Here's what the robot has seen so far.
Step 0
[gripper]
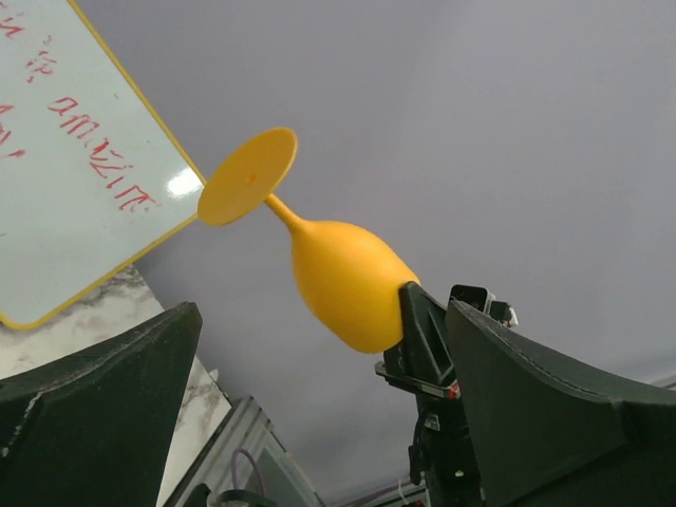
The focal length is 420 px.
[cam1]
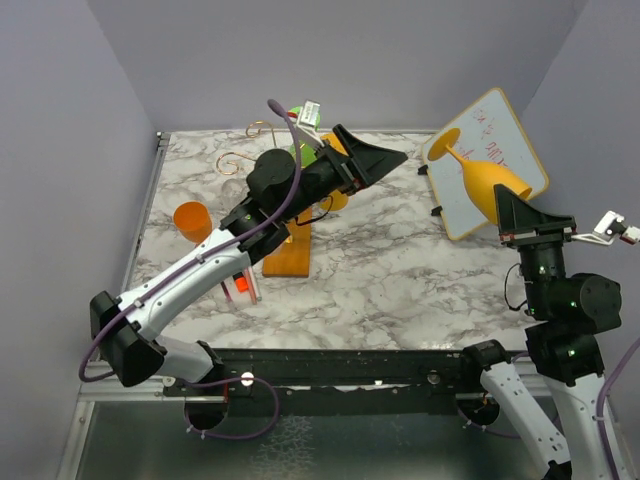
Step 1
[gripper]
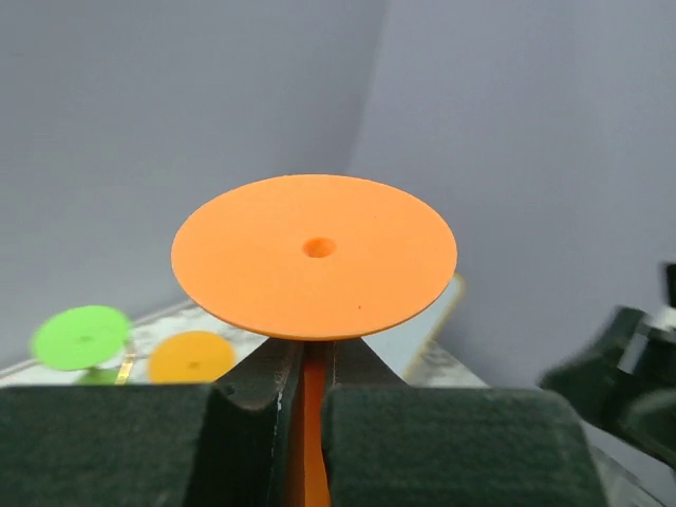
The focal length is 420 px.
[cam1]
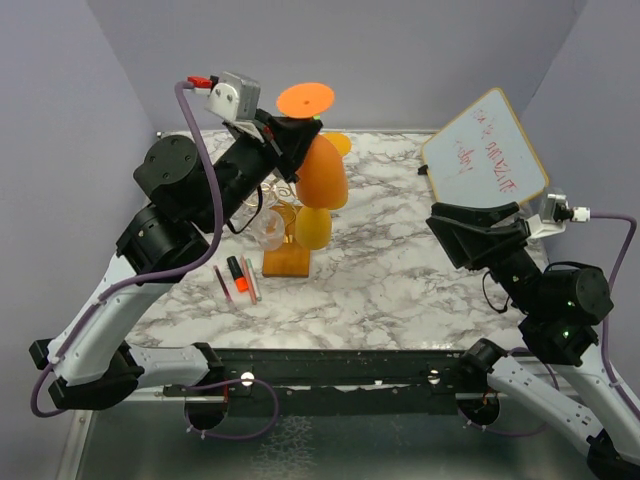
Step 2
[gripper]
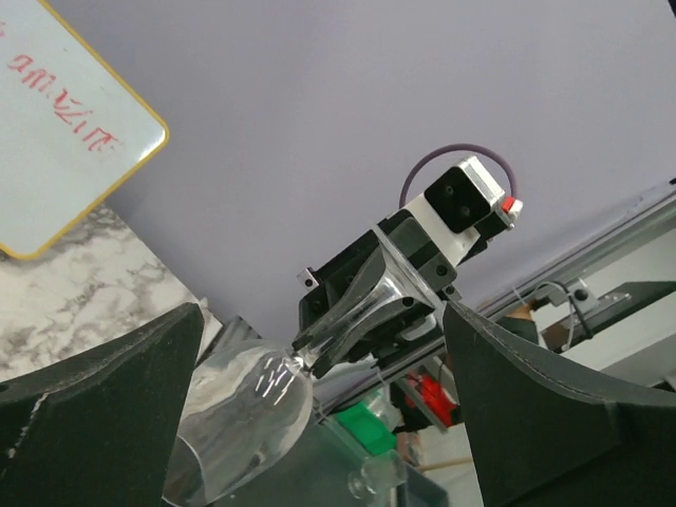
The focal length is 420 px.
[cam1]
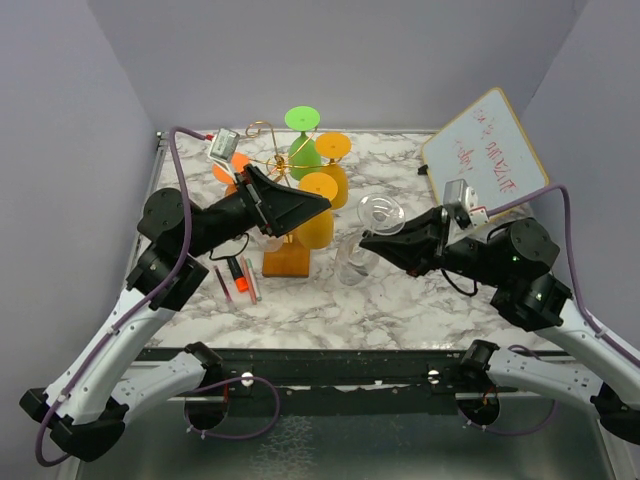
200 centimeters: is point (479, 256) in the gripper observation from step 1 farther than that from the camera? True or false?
false
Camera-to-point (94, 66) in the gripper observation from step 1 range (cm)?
52.0
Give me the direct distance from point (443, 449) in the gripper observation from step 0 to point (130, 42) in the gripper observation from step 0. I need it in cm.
72.6
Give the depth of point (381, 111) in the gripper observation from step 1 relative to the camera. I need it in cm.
90.4
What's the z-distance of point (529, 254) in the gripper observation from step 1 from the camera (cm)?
76.5
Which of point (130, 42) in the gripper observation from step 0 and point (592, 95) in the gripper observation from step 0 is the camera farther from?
point (130, 42) in the gripper observation from step 0
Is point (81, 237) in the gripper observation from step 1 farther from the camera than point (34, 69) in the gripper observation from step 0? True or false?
true
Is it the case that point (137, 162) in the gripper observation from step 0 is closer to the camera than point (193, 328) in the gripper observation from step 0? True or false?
false
